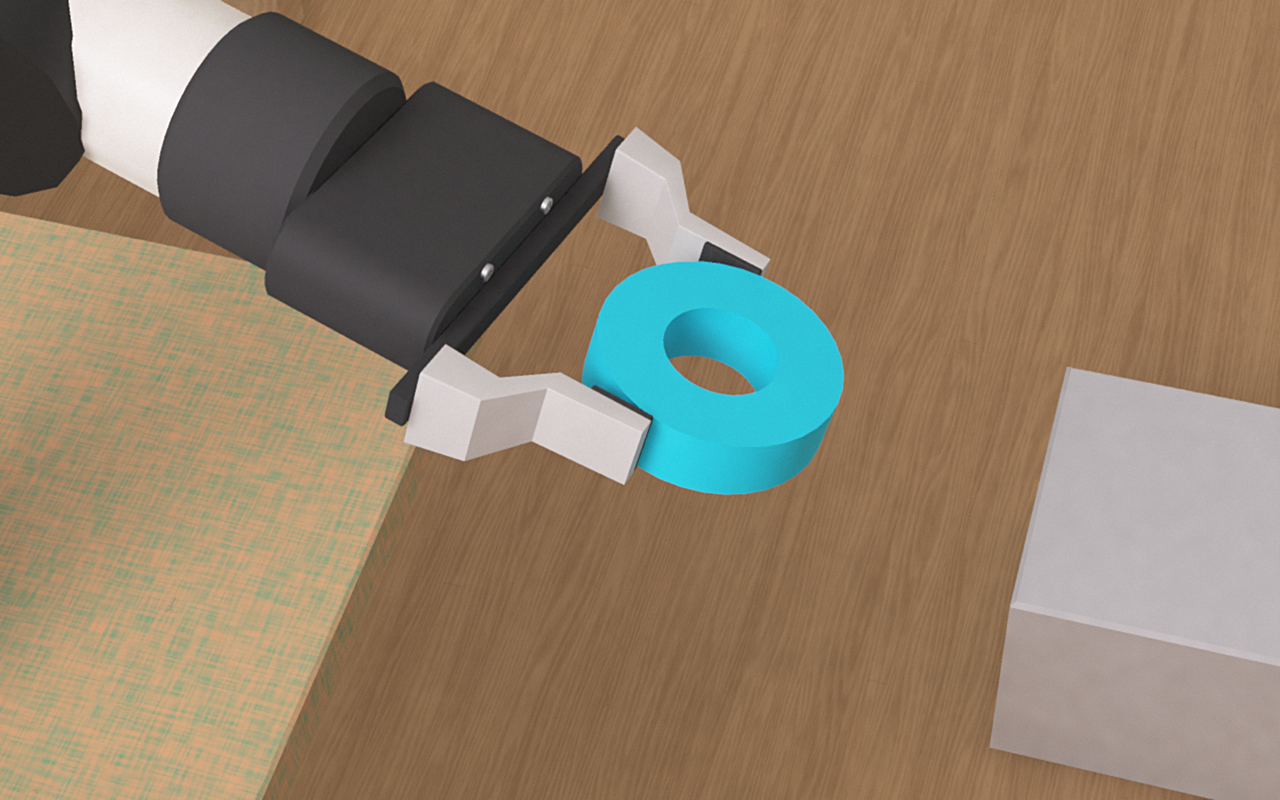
distance from the surface at (667, 186) to the surface at (852, 382) is roughly 5 feet
distance from the surface at (1000, 493) to the surface at (434, 347) is roughly 5 feet
distance from the surface at (1091, 25) to the surface at (138, 642) is roughly 6 feet
In terms of distance to the camera, between the surface at (1000, 493) and the surface at (138, 642) the larger belongs to the surface at (1000, 493).
